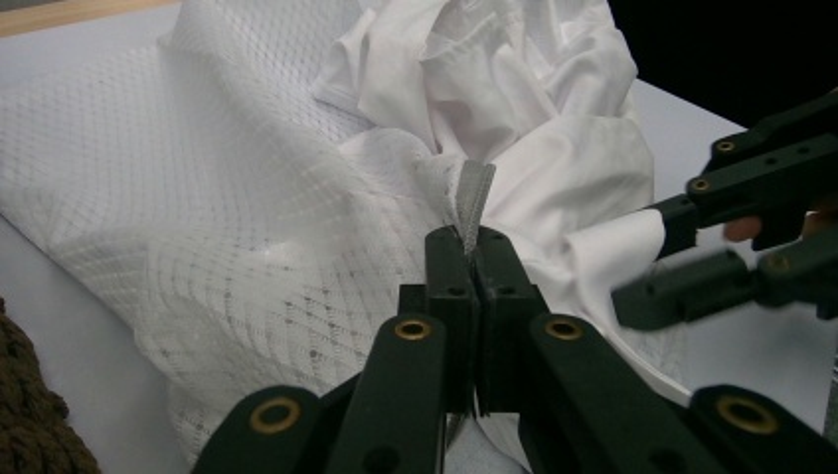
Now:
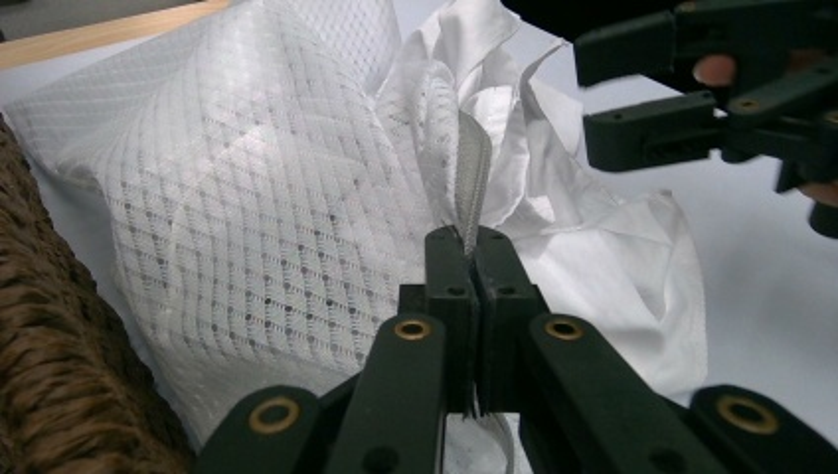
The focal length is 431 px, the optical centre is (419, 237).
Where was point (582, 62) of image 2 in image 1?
moved
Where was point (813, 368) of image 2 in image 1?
[786, 371]
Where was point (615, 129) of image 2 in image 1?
moved
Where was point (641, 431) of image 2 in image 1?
on the gripper
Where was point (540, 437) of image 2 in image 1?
on the gripper
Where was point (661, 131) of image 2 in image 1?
moved
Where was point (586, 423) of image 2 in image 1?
on the gripper
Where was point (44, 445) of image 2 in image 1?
on the gripper
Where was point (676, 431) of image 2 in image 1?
on the gripper
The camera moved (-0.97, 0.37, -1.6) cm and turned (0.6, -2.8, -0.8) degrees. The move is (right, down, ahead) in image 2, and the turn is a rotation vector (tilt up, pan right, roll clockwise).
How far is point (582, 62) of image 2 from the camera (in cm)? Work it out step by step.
Same point in image 1: it moved, so can't triangulate
Estimated depth ~ 19.0 cm
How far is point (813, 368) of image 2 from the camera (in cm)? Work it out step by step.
Same point in image 1: (786, 371)
Lens distortion: small
Corrected for the turn = (786, 371) rotated by (-0.6, 2.8, 0.8) degrees = (823, 388)
Parallax in y = 388 - 368 = 20 px
Pixels from centre = 388 - 237 = 151 px
Depth = (focal length * move down - pixels from centre * move ahead) / parallax = (431 * 0.37 - 151 * (-1.6)) / 20 = (159.47 - (-241.6)) / 20 = 401.07 / 20 = 20.1 cm
